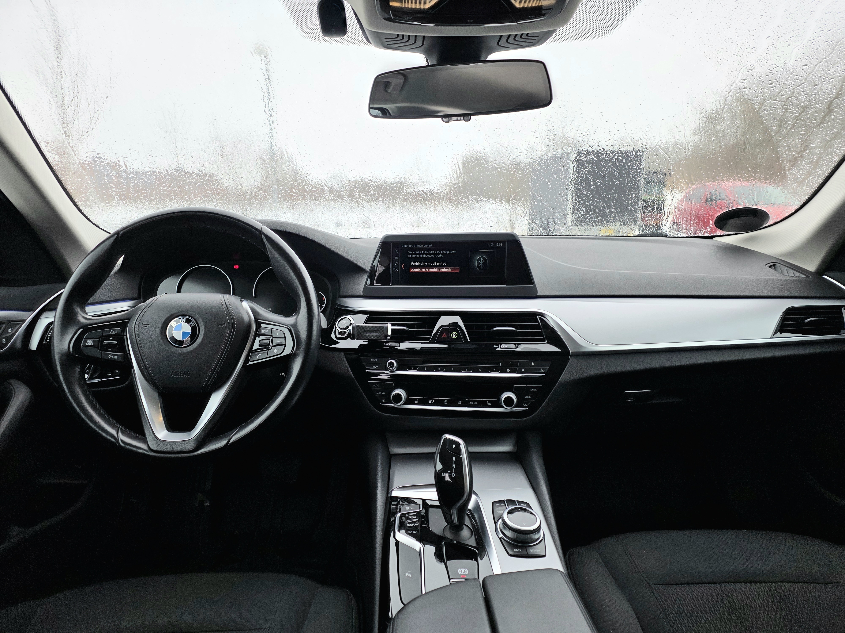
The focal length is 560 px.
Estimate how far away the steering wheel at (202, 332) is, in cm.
83.0
